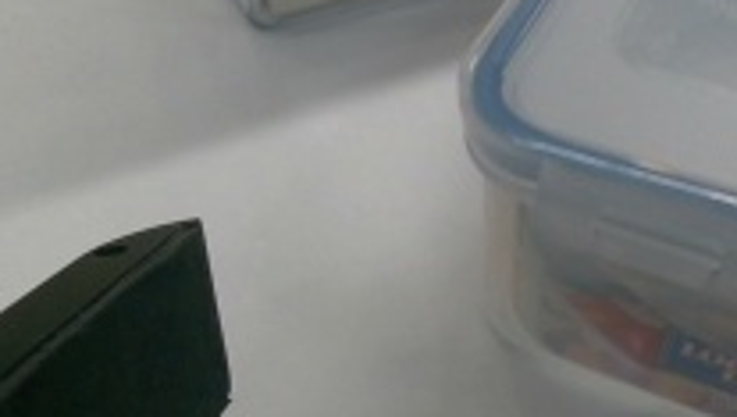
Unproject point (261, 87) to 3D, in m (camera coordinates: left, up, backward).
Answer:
(0.030, 0.035, -0.242)

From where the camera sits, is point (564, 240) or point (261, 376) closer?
point (564, 240)

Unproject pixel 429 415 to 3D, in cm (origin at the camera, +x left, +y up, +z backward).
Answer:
(-1.3, -4.4, -16.3)

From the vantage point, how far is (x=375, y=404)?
166 millimetres

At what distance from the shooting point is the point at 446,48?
249 mm

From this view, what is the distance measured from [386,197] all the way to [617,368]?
0.260ft

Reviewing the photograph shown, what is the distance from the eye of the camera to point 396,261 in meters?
0.192

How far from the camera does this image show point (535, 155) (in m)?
0.120

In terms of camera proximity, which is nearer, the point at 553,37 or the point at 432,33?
the point at 553,37

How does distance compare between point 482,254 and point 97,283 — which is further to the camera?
point 482,254

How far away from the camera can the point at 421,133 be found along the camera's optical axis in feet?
0.731

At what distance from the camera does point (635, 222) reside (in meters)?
0.115

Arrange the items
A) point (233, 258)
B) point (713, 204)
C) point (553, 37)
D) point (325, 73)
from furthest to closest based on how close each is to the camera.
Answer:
point (325, 73)
point (233, 258)
point (553, 37)
point (713, 204)

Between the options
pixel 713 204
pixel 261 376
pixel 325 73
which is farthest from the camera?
pixel 325 73

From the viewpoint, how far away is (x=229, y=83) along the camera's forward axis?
0.243m

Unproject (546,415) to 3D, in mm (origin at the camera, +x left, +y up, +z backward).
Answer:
(-38, -44, -159)

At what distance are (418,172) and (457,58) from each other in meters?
0.051

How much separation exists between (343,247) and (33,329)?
124mm

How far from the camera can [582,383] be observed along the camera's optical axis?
163 millimetres

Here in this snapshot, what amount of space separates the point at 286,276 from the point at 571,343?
0.072 meters

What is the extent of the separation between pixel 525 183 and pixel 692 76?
0.037 meters

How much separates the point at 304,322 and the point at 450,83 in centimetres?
9.3

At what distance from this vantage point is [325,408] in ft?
0.546
